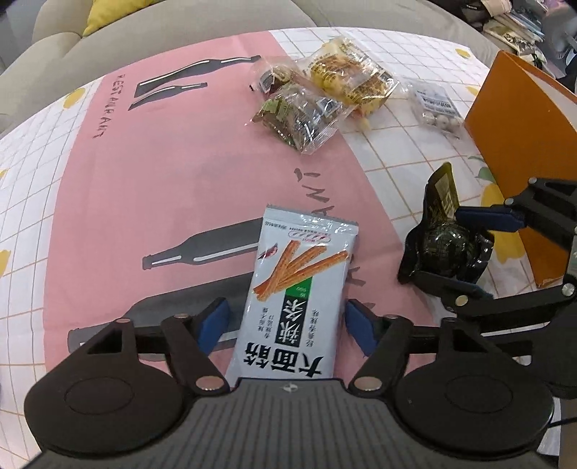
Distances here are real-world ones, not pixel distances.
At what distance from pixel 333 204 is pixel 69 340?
0.216 meters

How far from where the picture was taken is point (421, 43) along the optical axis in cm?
36.4

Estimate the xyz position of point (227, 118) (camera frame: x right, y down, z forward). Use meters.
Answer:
(-0.057, -0.112, 0.226)

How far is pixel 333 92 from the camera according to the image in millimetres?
189

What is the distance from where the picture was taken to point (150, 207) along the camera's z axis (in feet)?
0.596

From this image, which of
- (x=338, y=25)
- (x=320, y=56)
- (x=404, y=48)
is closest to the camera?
(x=320, y=56)

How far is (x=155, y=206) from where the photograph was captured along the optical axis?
0.182m

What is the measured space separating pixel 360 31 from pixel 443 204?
399 millimetres

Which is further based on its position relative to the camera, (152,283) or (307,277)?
(152,283)

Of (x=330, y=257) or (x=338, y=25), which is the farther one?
(x=338, y=25)

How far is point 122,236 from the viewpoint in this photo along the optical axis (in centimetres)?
17.0

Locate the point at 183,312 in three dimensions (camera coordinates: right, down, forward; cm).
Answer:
(-6.4, 4.3, 14.9)

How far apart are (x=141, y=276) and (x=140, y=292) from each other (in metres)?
0.011

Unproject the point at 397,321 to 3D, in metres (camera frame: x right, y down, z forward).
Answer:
(0.041, 0.031, 0.094)

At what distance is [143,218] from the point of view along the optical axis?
0.582 ft

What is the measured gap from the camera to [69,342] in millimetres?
132

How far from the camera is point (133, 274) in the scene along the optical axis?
0.520ft

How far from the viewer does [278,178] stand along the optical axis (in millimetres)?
194

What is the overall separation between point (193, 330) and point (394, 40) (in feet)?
1.687

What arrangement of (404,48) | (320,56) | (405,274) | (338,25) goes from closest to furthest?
(405,274), (320,56), (404,48), (338,25)

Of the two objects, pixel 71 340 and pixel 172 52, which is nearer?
pixel 71 340

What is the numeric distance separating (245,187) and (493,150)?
235 millimetres

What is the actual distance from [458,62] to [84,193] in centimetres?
59.3
